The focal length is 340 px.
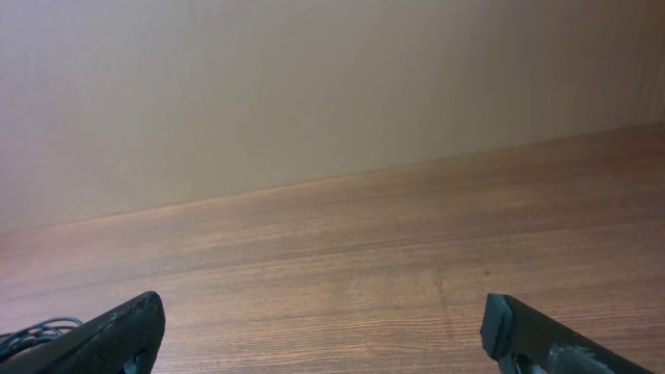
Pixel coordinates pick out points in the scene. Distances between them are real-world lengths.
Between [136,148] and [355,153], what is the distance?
411 mm

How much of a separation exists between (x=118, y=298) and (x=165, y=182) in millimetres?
279

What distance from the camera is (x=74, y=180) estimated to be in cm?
66.8

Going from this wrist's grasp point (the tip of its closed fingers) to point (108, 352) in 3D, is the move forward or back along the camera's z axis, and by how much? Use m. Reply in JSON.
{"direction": "back", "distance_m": 0.024}

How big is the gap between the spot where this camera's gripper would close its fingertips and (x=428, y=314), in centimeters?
24.7

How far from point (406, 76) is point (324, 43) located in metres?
0.143

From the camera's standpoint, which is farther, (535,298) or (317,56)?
(317,56)

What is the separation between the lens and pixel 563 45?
0.519 meters

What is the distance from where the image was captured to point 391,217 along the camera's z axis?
469 millimetres

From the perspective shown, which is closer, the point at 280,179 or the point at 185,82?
the point at 185,82

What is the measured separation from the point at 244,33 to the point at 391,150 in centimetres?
31.2

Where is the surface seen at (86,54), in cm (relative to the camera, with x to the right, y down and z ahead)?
(-40.7, -22.0, 55.9)

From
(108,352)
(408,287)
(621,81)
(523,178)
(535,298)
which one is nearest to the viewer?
(108,352)

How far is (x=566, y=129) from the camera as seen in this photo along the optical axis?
576mm

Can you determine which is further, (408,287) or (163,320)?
(408,287)

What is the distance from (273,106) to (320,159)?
126mm

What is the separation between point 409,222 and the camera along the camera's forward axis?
0.449 metres

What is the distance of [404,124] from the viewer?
1.924 ft

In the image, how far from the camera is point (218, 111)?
59.2 cm

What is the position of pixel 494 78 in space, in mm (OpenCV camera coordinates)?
(268, -175, 546)

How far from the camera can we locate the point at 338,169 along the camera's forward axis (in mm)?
630

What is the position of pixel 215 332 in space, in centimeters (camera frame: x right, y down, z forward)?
(-11.7, 15.1, 34.4)

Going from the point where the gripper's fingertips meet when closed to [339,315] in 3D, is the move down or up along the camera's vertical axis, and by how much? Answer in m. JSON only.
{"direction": "down", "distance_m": 0.093}

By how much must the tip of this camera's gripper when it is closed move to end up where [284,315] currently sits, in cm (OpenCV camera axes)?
(-4.6, 9.9, 25.2)

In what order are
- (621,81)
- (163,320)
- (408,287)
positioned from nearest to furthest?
(163,320) → (408,287) → (621,81)

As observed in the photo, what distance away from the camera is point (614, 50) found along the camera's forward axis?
0.519 metres

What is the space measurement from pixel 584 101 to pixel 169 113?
710mm
